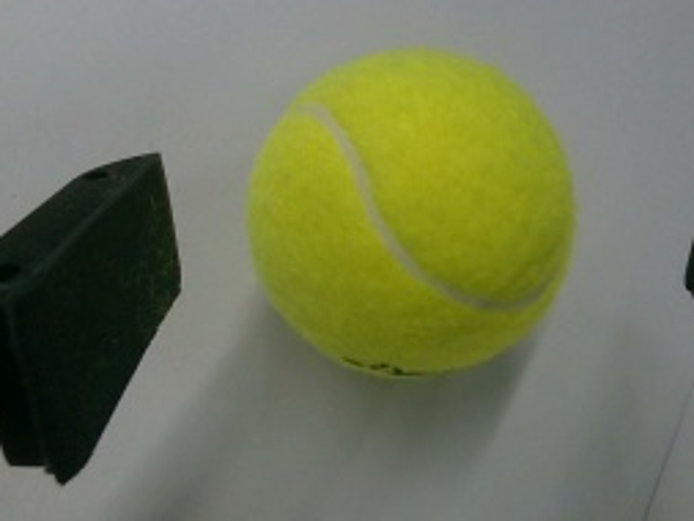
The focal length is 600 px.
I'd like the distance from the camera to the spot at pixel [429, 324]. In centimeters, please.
9.8
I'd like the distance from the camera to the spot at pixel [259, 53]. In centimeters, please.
18.2
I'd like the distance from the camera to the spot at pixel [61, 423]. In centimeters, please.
7.1
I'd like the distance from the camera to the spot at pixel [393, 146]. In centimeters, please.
9.3
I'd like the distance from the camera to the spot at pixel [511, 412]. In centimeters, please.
14.1
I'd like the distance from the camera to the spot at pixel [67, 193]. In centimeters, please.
8.5
